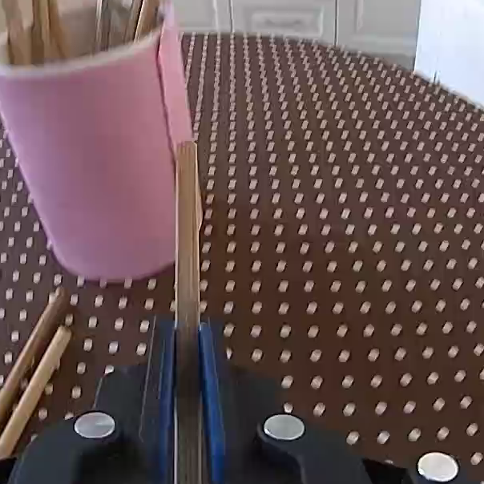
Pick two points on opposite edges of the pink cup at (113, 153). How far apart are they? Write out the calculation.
Real size ≈ 12.5 cm
Edges: (69, 12), (152, 273)
Size in pixels = √((152 − 69)² + (273 − 12)²) = 274 px
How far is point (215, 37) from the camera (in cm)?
41.6
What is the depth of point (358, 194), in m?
0.248
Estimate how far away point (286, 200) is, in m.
0.250
